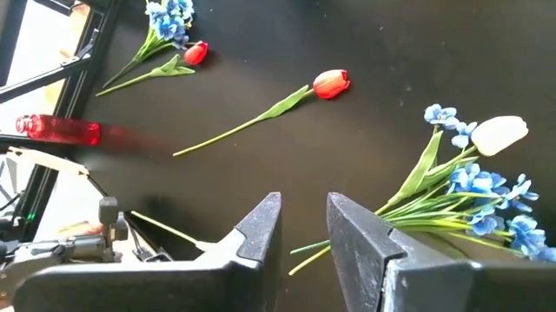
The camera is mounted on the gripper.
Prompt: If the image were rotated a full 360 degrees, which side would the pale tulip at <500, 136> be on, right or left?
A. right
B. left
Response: A.

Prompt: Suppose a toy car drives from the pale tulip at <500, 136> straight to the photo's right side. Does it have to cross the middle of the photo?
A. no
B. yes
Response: A.

